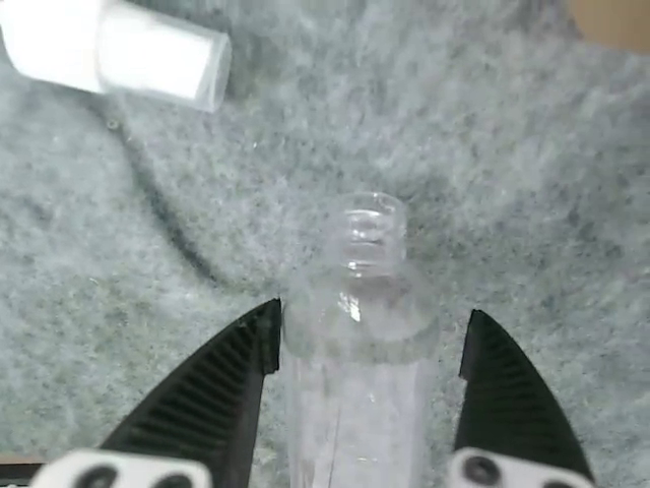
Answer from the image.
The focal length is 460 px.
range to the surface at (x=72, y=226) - 136 mm.
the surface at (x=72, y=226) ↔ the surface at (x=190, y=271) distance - 36 mm.
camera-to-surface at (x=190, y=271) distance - 141 mm.
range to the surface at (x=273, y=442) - 174 mm.
